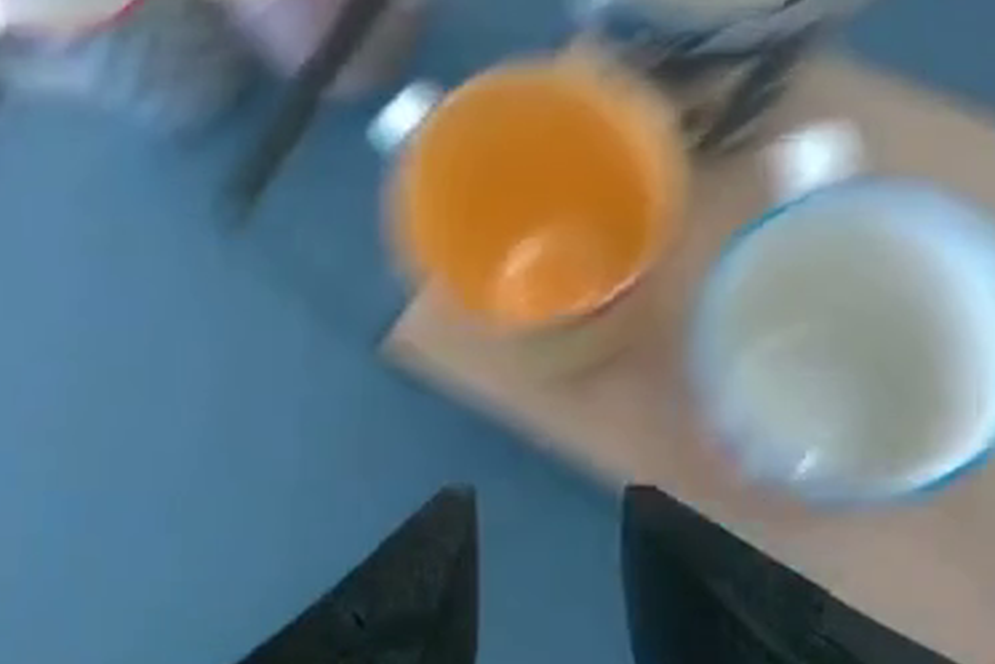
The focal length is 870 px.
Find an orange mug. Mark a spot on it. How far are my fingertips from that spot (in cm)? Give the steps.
Where the fingertips would meet: pixel (552, 521), depth ≈ 11.0 cm
Orange mug: pixel (532, 182), depth ≈ 26.7 cm
Ahead = object depth - fingertip depth = 26.7 - 11.0 = 15.7 cm
Right of the fingertips ≈ 0.9 cm
Down from the fingertips ≈ -7.7 cm
Total distance = √(ahead² + right² + down²) = √(15.7² + 0.9² + (-7.7)²) = 17.5 cm
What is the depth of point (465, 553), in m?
0.086
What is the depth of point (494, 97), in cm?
25.9
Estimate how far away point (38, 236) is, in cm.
45.8
